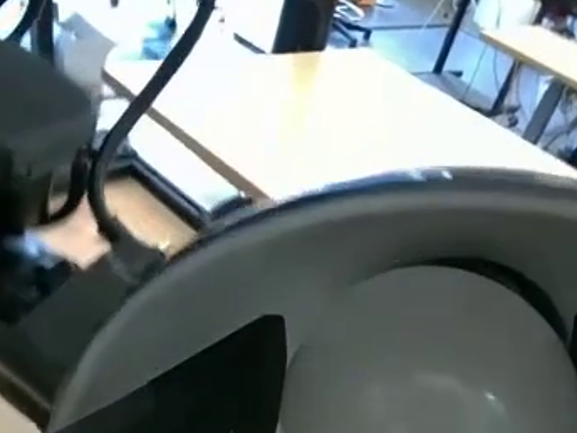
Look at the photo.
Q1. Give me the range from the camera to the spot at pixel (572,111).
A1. 2741 mm

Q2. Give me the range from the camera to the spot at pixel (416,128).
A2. 1111 mm

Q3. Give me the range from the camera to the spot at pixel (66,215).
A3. 240 mm

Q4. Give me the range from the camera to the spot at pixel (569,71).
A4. 2104 mm

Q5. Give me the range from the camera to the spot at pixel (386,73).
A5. 1359 mm

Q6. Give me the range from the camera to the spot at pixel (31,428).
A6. 419 mm

